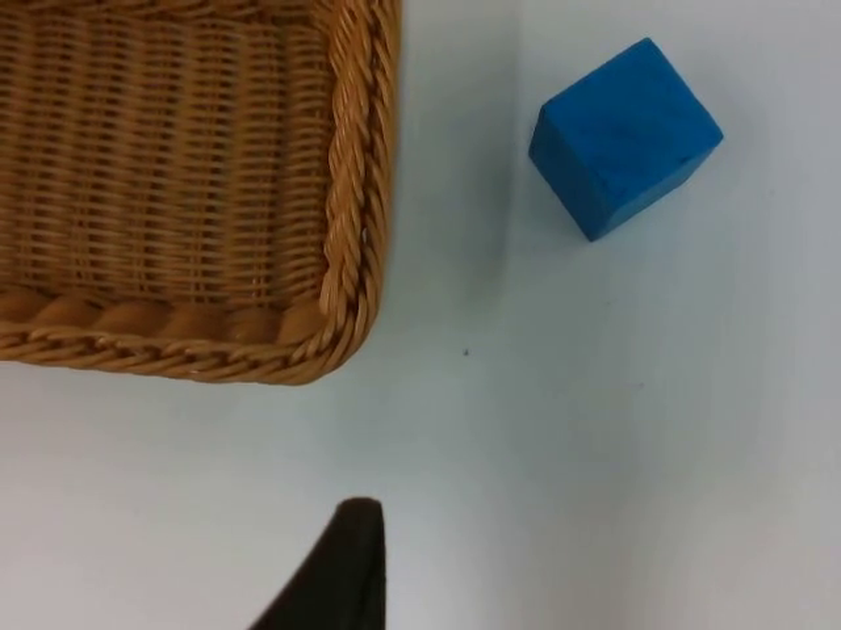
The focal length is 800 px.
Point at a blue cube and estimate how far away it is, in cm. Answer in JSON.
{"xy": [627, 138], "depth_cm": 30.3}
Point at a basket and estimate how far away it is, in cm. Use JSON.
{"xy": [352, 197], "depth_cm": 29.0}
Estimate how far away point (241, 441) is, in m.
0.340
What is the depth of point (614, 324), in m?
0.343
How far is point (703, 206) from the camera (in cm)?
34.8
